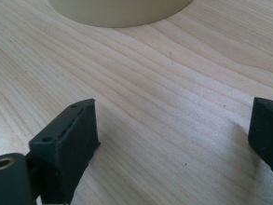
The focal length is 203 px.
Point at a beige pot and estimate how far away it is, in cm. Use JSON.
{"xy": [120, 1], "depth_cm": 12.4}
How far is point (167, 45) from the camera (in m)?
0.133
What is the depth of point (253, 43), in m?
0.134
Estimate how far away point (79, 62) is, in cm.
12.7
